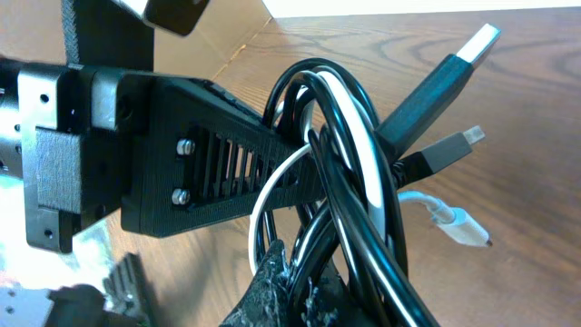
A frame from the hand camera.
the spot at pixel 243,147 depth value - 12.1 centimeters
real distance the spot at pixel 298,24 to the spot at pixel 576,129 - 69.4 centimeters
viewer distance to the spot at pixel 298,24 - 83.7 centimeters
